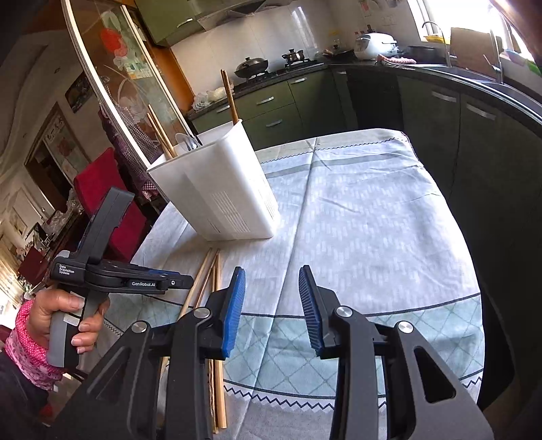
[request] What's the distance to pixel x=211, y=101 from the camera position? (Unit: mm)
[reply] Looks like 1618 mm.
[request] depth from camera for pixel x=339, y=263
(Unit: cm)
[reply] 22.6 cm, roughly.
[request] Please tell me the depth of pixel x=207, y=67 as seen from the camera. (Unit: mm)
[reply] Roughly 1634 mm.
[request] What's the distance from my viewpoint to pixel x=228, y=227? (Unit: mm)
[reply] 297 mm, roughly.
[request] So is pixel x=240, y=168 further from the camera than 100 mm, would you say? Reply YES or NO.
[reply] YES
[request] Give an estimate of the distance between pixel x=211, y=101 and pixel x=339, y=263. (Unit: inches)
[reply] Just about 75.3 in.
